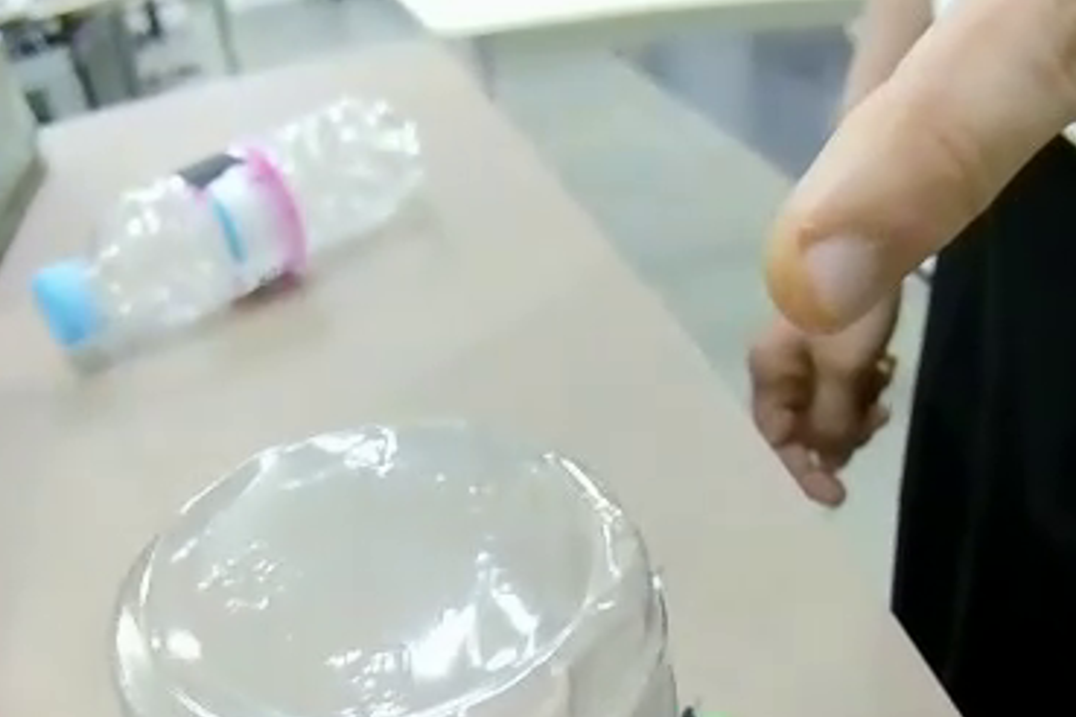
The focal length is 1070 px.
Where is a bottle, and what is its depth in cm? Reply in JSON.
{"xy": [237, 222], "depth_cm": 38.9}
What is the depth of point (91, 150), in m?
0.659
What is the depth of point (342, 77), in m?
0.686
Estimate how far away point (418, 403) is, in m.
0.332
